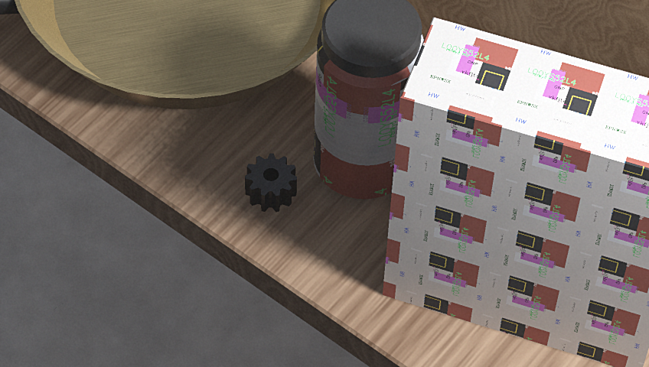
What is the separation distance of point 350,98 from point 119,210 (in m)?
1.22

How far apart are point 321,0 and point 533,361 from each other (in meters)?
0.31

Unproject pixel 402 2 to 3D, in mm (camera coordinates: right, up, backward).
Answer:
(47, 110, -1253)

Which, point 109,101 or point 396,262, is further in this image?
point 109,101

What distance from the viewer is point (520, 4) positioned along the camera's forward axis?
126.6 centimetres

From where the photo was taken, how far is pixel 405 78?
1.25 m

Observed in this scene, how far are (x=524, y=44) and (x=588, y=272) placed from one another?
147 mm

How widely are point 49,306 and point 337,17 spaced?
1.19m

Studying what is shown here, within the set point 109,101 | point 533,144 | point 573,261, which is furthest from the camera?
point 109,101

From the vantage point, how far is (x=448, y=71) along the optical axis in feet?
3.74

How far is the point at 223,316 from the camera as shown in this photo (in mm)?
2359

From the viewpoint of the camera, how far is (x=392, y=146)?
129.8 centimetres

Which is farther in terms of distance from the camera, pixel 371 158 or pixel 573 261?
pixel 371 158

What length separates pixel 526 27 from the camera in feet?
4.19

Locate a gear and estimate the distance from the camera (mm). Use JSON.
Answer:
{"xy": [271, 183], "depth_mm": 1330}

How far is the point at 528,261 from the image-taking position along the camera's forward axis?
121.9cm

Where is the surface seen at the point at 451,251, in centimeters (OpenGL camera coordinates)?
(7.7, -4.1, -123.8)

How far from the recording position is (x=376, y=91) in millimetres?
1244
